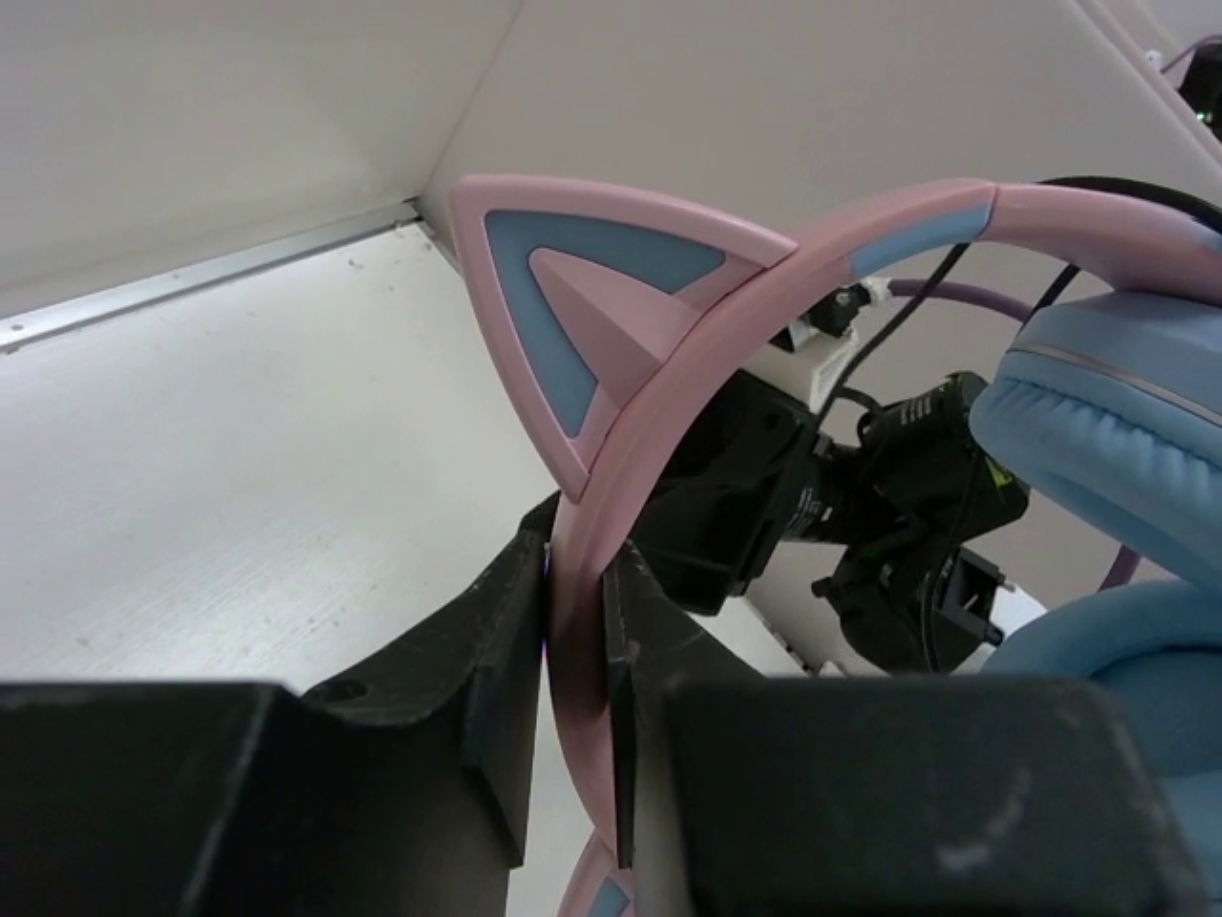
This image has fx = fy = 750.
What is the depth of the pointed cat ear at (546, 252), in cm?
10.9
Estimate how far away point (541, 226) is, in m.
0.110
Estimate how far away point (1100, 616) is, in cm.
17.0
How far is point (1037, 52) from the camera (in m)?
0.525
